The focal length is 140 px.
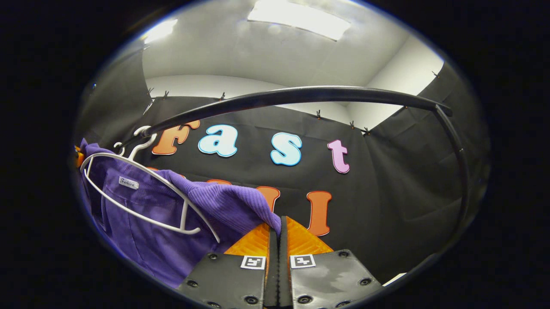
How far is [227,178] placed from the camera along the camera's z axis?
0.66m

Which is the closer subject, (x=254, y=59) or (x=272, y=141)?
(x=272, y=141)

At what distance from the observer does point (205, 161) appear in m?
0.67

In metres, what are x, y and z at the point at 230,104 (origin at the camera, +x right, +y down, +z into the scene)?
(-0.056, -0.074, 0.151)

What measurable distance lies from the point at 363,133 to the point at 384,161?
51.1 cm

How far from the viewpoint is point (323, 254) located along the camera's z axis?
63 millimetres

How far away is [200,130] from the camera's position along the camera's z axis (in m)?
0.76

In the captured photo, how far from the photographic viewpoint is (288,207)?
26.05 inches

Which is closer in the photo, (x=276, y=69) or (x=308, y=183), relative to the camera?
(x=308, y=183)

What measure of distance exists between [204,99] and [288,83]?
2189mm

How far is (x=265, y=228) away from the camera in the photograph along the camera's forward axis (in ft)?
0.37

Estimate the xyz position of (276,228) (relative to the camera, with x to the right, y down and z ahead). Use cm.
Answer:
(0.0, 7.3, 11.1)

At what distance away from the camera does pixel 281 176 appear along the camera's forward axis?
74.5cm

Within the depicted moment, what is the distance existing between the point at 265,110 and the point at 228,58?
2019 millimetres

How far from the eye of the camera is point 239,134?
82.7 centimetres

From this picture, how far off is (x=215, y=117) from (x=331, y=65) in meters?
2.52

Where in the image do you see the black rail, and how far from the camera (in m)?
[301, 94], 0.126 m

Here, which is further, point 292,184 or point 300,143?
point 300,143

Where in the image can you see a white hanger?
(142, 171)
